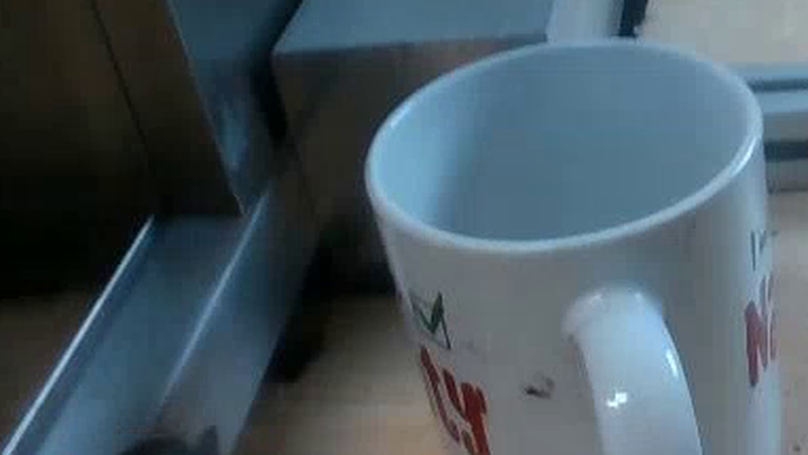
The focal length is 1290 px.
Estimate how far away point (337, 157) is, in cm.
36.6
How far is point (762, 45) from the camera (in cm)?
48.6
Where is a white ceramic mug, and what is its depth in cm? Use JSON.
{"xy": [565, 191], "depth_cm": 31.5}
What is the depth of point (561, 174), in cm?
31.3
